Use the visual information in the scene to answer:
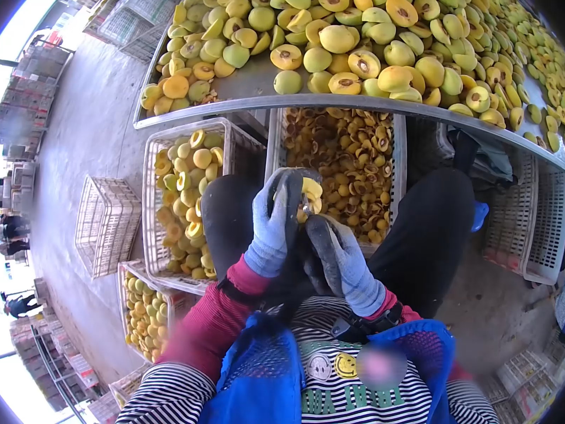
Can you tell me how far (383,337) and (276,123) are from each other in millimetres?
526

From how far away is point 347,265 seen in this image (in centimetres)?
23.2

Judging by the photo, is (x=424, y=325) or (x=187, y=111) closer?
(x=424, y=325)

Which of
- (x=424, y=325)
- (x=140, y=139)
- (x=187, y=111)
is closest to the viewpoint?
(x=424, y=325)

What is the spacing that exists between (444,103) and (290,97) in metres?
0.295

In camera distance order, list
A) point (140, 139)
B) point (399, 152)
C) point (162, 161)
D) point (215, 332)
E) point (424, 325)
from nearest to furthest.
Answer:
point (424, 325) < point (215, 332) < point (399, 152) < point (162, 161) < point (140, 139)

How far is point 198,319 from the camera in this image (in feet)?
0.879

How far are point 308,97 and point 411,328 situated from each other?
1.232 ft

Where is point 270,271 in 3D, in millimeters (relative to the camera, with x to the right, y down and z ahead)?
(-15, 75, 267)

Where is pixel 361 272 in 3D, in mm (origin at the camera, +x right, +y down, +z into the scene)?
(95, 71, 240)

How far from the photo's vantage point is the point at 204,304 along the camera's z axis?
0.923 feet

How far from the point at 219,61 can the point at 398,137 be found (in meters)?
0.472

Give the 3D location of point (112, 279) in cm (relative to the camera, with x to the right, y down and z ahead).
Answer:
(-124.7, 48.5, 117.5)

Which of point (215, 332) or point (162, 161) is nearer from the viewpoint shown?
point (215, 332)

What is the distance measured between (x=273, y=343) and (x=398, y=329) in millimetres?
165

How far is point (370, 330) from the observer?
0.252 metres

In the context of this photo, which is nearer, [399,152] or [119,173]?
[399,152]

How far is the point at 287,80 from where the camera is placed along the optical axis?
0.373 meters

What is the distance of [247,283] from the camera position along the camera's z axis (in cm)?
27.2

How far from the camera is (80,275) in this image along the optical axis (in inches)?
54.21

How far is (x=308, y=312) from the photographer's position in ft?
1.050

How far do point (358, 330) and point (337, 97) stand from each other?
0.362 meters

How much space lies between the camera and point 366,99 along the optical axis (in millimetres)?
304
